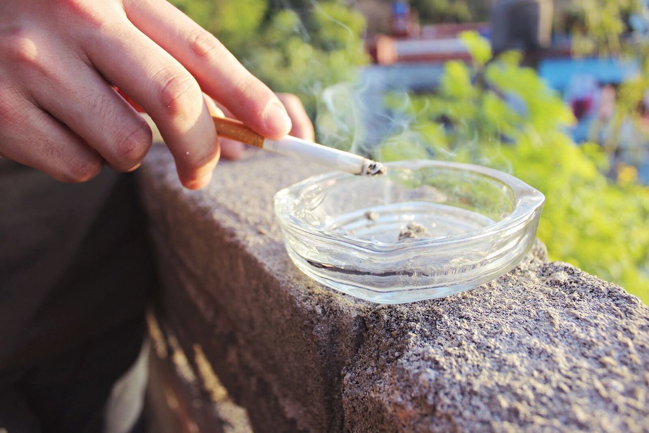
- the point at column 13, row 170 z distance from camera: 14.0in
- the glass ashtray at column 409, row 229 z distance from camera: 9.9in
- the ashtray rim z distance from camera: 8.4in
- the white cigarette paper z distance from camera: 10.2in
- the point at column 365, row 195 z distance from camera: 11.9in
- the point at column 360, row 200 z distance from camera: 11.8in
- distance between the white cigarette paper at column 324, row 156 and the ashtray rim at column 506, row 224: 3.3in
